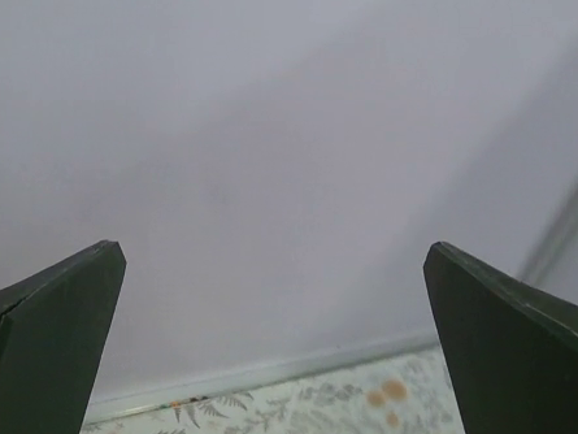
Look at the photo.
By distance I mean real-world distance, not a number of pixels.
(1) Report the point-to-point distance between pixel (270, 133) and pixel (320, 102).
Solution: About 6.0 centimeters
(2) So is pixel (320, 102) further from the camera than 90 centimeters, would you say?
Solution: No
(3) In this picture, how far from the camera is pixel (65, 74)?
Solution: About 39.5 centimeters
(4) What's the depth of pixel (405, 324) in this frame?
Solution: About 89.4 centimeters
(5) how far is pixel (131, 272) from pixel (405, 324) in real life
Solution: About 51.9 centimeters
(6) How far is pixel (65, 74) located from pixel (434, 50)?
Solution: About 36.4 centimeters
